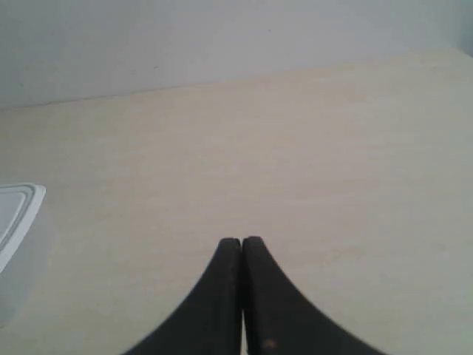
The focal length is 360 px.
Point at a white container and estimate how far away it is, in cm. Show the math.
Location: (22, 264)
Opposite edges: (25, 183), (25, 299)
Size in pixels = 299 - 183 = 116 px
Physical size: about 10.8 cm
Distance from the camera = focal length * physical size / size in pixels = 360 * 10.8 / 116 = 33.5 cm
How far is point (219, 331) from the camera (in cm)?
6.8
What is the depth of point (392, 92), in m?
0.573
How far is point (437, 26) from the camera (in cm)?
66.6
